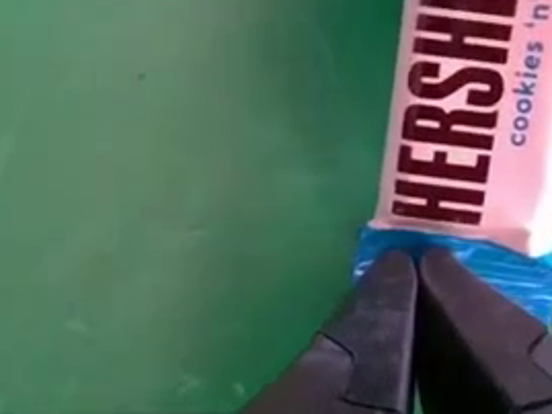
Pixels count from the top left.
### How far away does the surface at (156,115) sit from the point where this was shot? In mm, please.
110 mm

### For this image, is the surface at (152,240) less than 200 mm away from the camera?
yep

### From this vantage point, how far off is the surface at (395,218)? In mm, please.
102 mm

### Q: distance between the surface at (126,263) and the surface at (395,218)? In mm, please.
42 mm

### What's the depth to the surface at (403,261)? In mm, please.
96 mm

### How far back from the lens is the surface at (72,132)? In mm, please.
109 mm

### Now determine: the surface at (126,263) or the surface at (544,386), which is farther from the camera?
the surface at (126,263)

